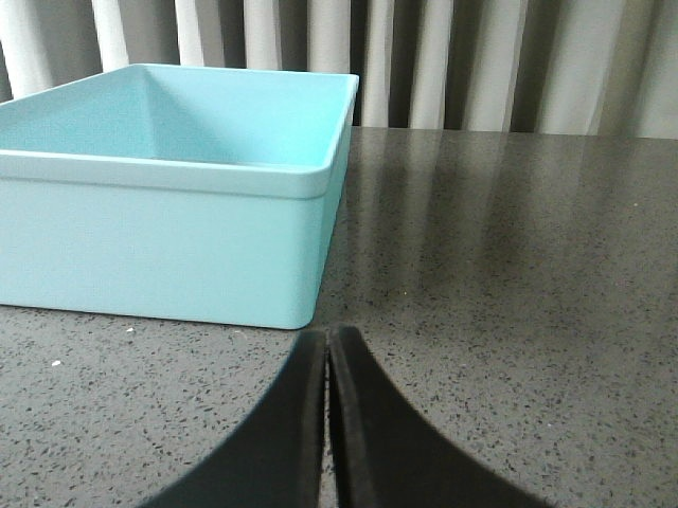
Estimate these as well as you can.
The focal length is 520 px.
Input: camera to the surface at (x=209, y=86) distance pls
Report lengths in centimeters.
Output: 55.3 centimeters
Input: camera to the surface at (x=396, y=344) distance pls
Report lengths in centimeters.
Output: 30.2 centimeters
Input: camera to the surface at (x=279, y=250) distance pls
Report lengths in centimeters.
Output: 27.8 centimeters
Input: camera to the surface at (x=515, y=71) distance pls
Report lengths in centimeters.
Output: 72.5 centimeters
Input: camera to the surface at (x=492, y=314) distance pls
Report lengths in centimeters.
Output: 33.1 centimeters
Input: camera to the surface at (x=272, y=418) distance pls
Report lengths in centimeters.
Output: 7.7 centimeters
